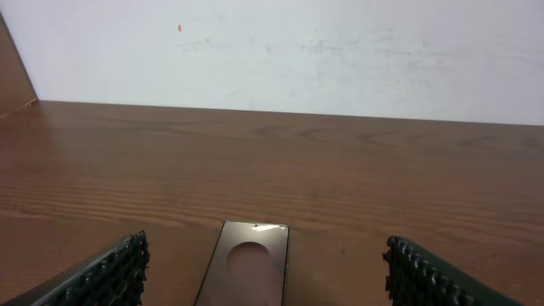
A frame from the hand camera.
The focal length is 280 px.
### how far point (82,244) from point (462,65)
(in inches)
27.6 in

### I wonder if point (137,90) is further away from the camera than point (202,161). (yes/no)
Yes

### Point (82,244) is how far from the camera, in inches?
11.4 in

### what depth is point (522,280) at
(in inches)
10.9 in

### Report the depth value at point (462,65). (in inches)
21.9 in

### In the actual world, point (522,280) is how far from point (274,26), in inches?
20.1 in

